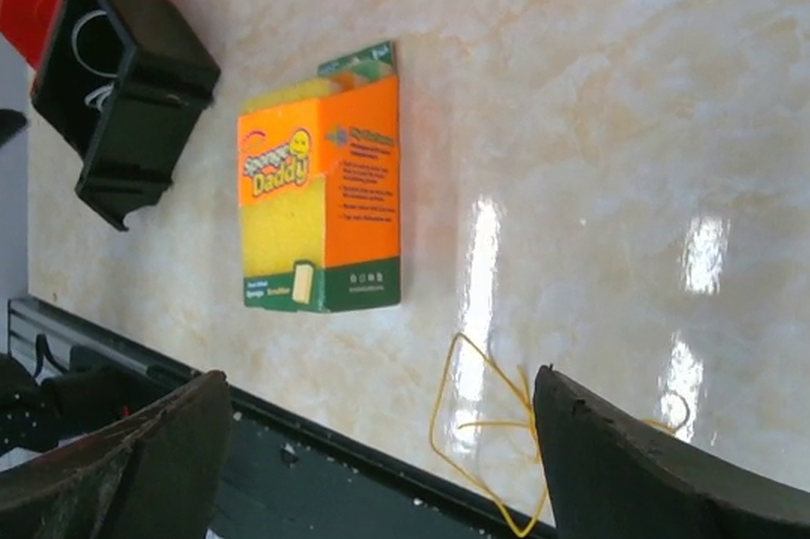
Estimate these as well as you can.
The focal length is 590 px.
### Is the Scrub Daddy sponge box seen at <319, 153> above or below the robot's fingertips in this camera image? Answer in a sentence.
The Scrub Daddy sponge box seen at <319, 153> appears above the robot's fingertips in the camera image.

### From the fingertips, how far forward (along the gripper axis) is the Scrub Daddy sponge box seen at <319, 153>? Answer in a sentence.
The along-axis distance from the fingertips to the Scrub Daddy sponge box seen at <319, 153> works out to 17.7cm.

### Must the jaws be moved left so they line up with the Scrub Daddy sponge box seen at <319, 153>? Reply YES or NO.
YES

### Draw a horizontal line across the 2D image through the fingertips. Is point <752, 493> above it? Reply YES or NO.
NO.

